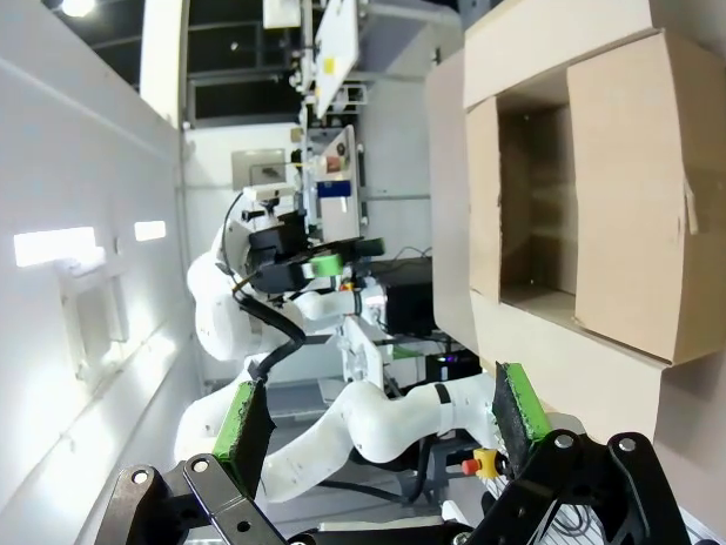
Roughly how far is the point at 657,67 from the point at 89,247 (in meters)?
3.313

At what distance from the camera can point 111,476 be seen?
98.24 inches

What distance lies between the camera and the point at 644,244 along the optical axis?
282 millimetres

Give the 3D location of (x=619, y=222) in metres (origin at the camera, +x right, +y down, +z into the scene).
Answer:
(0.210, -0.042, 0.307)

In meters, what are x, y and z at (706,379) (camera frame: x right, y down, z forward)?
(0.329, 0.100, 0.306)

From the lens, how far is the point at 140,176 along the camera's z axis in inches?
151.60

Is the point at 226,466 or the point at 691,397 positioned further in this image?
the point at 691,397

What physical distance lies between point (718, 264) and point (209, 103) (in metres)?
6.786

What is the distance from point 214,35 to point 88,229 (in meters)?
3.849

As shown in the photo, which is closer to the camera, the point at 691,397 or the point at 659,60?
the point at 659,60

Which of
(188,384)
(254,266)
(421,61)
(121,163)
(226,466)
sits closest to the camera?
(226,466)

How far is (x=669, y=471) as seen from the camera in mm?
342

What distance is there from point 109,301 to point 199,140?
3661 mm

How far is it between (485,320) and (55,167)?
277.1 cm

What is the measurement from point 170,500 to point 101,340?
333.6cm

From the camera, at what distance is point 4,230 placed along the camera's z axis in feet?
5.288

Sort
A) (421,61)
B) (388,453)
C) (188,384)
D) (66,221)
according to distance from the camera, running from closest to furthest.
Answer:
(388,453)
(66,221)
(421,61)
(188,384)

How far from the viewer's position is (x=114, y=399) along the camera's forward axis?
283.4 centimetres

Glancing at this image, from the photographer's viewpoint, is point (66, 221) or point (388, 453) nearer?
point (388, 453)

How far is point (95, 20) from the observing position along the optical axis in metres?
3.970

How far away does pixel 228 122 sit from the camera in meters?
6.030

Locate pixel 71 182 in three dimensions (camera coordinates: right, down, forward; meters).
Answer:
(-1.986, -0.626, 2.408)

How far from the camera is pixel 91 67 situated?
2554mm
